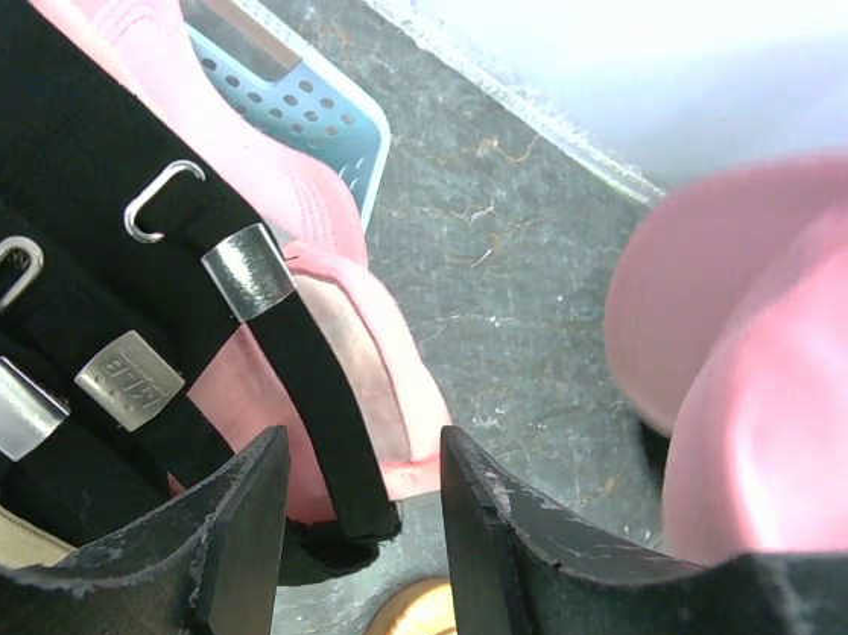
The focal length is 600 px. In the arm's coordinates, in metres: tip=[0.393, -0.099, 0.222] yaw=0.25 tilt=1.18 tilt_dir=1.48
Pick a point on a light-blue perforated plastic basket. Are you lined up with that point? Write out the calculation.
Light-blue perforated plastic basket: pixel (312, 110)
Spot straight below the gripper: (312, 443)
Offset right in the image ≈ 0.075 m
Offset up in the image ≈ 0.196 m
Image right, in the arm's axes = (cos(yaw), sin(yaw)) = (cos(0.25), sin(0.25)) = (0.969, 0.247)
Image up, in the arm's axes = (-sin(yaw), cos(yaw)) = (-0.247, 0.969)
Move = offset right × image right + offset up × image up = 0.075 × (0.969, 0.247) + 0.196 × (-0.247, 0.969) = (0.024, 0.208) m
New position = tip + move = (0.393, -0.099) + (0.024, 0.208) = (0.417, 0.109) m
Distance to move = √(0.024² + 0.208²) = 0.209 m
Lined up (within 0.02 m)? 0.209 ≥ 0.02, so no
